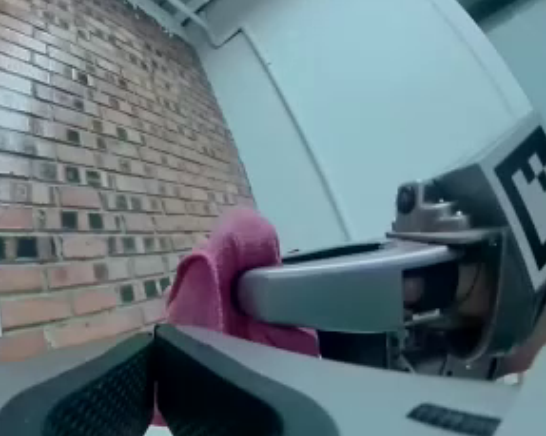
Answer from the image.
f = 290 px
Of the two, the surface at [333, 240] and the surface at [242, 284], the one nearest the camera is the surface at [242, 284].
The distance from the camera to the surface at [90, 2] comes out to 0.861 metres.
The camera depth at the surface at [126, 14] is 1.120 metres.
With the surface at [58, 107] set to zero depth, the surface at [398, 50] sits at 0.865 metres.
